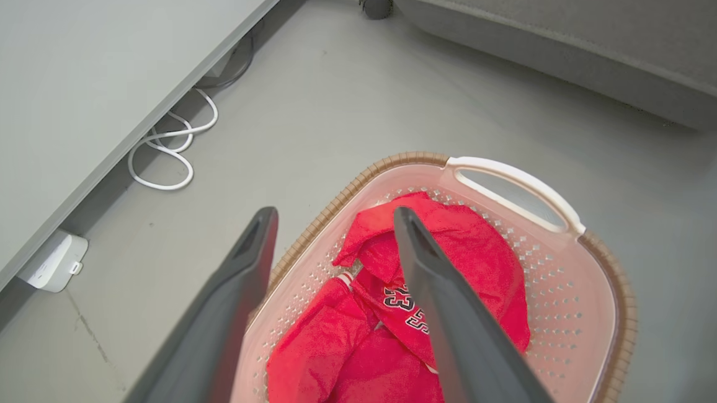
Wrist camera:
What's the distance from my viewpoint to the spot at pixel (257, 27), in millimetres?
636 mm.

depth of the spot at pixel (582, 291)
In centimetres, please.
24.5 cm.

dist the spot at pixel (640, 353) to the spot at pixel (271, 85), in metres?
0.641 m.

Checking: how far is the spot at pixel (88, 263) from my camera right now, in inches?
18.4 in.

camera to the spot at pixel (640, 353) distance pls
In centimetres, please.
31.9 cm.

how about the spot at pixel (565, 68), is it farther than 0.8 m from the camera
No.

